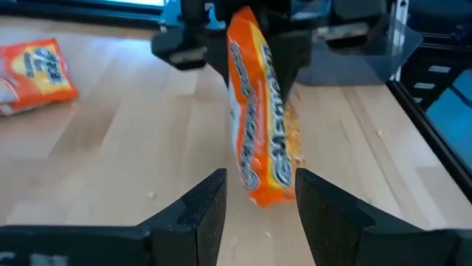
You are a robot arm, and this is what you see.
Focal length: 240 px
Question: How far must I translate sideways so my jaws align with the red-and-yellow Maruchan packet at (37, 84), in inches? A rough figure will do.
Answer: 10 left

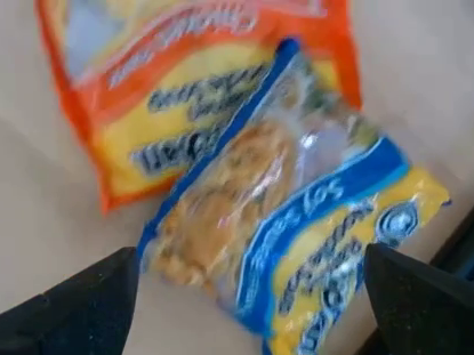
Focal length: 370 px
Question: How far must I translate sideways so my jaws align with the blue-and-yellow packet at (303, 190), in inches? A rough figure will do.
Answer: 1 right

